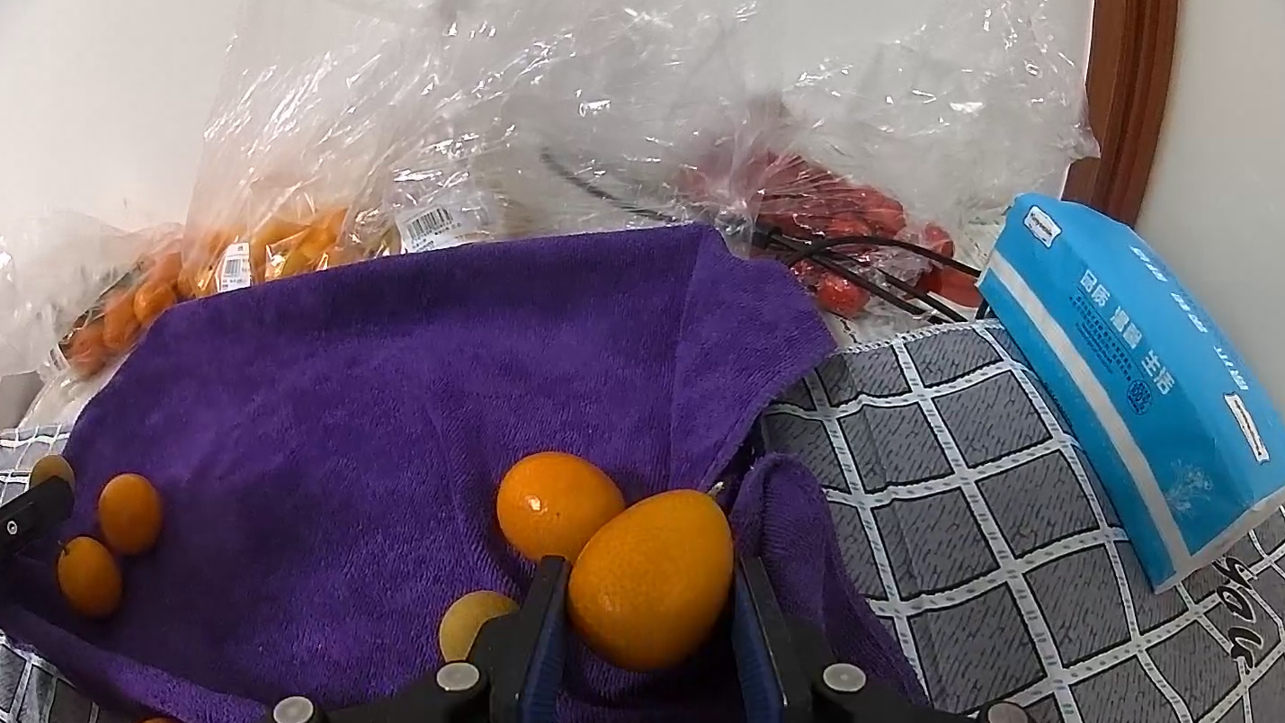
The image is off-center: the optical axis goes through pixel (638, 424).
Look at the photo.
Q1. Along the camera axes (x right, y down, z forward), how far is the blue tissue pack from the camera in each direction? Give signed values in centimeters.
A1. (15.6, -5.9, 16.1)

